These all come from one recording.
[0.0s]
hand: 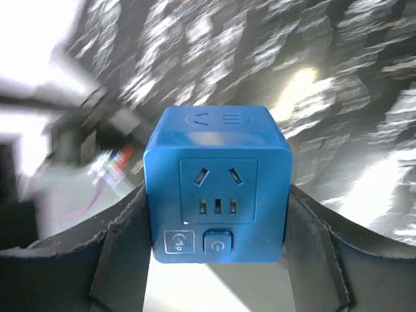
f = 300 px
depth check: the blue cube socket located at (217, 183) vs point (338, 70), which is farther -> point (338, 70)
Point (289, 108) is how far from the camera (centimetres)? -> 40.0
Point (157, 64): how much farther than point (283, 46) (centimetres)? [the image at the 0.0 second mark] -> 13.0
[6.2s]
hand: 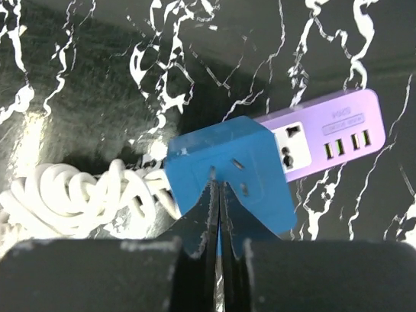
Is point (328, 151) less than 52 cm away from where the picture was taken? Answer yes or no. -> yes
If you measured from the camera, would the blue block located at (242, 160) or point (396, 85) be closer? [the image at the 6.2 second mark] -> blue block located at (242, 160)
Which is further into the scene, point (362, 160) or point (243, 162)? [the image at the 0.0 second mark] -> point (362, 160)
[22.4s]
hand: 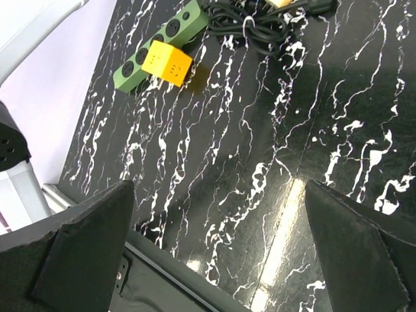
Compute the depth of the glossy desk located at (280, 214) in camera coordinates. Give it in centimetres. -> 41.7
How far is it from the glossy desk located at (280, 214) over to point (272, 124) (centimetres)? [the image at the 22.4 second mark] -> 13.3
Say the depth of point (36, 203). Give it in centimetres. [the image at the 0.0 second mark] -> 24.4
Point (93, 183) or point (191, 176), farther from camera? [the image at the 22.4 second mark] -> point (93, 183)
